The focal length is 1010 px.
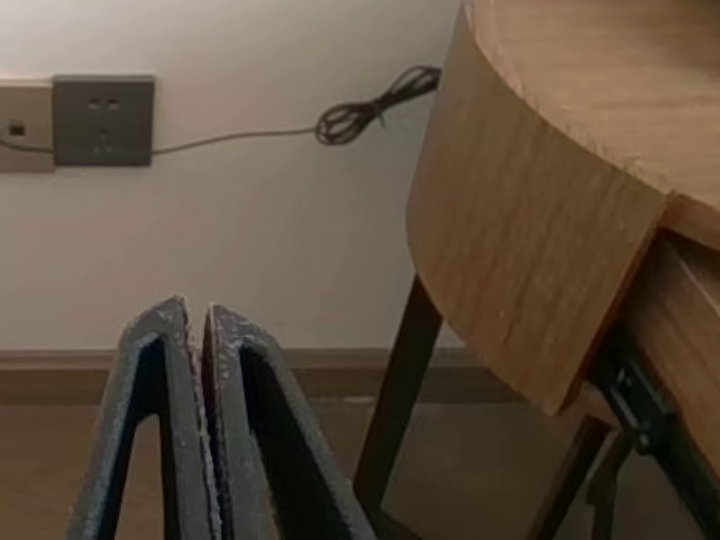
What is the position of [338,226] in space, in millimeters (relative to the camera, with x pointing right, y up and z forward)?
(-25, 43, 1039)

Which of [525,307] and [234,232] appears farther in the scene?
[234,232]

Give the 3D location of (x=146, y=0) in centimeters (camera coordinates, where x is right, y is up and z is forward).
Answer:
(-17.4, 22.0, 82.7)

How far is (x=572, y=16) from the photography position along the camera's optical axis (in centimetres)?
64.9

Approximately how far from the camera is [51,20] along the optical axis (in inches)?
32.29

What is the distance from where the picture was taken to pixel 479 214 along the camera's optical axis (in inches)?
23.78

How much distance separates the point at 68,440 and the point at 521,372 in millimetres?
627

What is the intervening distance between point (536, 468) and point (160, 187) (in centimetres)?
52.0

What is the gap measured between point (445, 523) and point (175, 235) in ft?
1.35

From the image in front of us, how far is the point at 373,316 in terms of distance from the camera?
1.14m

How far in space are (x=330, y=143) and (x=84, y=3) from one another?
26.4cm

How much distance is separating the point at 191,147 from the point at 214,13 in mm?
135

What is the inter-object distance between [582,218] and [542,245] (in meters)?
0.03

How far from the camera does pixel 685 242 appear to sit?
0.54 m

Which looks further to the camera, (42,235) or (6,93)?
(42,235)

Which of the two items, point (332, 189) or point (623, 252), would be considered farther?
point (332, 189)

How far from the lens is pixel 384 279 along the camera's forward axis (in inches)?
43.48

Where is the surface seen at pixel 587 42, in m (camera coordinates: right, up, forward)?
(0.121, 0.126, 0.624)

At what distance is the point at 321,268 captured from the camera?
1.08 m

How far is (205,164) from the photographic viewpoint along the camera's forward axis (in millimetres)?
953

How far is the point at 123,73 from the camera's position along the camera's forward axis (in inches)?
34.22

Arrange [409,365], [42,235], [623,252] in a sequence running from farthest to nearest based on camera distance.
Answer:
[42,235]
[409,365]
[623,252]

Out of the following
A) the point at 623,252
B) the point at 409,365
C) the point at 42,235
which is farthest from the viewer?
the point at 42,235
